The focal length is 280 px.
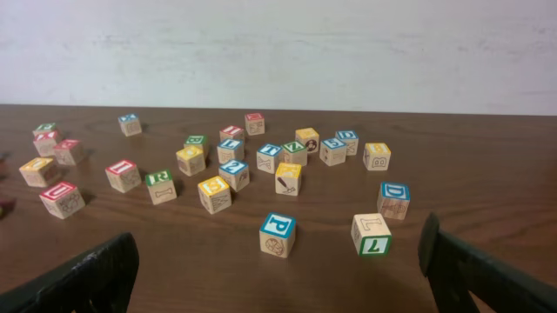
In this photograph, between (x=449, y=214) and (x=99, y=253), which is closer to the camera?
(x=99, y=253)

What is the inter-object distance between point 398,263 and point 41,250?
1.258ft

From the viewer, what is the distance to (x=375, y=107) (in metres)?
0.601

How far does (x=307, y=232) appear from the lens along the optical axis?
1.057 feet

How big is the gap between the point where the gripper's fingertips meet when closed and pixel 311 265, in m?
0.208

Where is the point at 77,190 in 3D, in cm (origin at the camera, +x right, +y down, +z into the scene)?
(-24.8, 4.5, 35.0)

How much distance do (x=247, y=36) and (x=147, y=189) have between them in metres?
0.343

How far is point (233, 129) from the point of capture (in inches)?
18.59

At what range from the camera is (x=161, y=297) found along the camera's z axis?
0.849ft

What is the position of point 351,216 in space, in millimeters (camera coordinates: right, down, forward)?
(91, 75, 341)

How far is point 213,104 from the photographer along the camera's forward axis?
63.3 cm

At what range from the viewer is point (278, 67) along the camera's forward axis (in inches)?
22.68

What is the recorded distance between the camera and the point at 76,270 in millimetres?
69

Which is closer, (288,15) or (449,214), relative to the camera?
(449,214)

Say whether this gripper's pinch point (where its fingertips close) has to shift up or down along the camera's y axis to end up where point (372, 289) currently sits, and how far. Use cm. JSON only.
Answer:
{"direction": "down", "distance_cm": 9.0}

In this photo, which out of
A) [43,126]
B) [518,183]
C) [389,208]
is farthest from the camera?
[43,126]

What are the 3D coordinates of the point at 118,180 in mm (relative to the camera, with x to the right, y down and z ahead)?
(-209, 34, 375)

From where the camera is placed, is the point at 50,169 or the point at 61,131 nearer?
the point at 50,169

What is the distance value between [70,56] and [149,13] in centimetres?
21.5

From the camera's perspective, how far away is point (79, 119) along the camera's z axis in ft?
1.980

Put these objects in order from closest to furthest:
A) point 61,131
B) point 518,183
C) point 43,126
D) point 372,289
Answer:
point 372,289, point 518,183, point 43,126, point 61,131

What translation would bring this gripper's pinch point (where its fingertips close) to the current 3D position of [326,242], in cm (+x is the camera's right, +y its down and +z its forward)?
(5.6, 6.0, 21.5)

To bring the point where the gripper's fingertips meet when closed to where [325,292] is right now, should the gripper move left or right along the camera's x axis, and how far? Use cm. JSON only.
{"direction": "right", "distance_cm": 4.6}

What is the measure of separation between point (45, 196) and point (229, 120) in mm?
330

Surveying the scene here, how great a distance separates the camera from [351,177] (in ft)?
1.339

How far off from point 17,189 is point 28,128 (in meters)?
0.243

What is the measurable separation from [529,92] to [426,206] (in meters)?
0.420
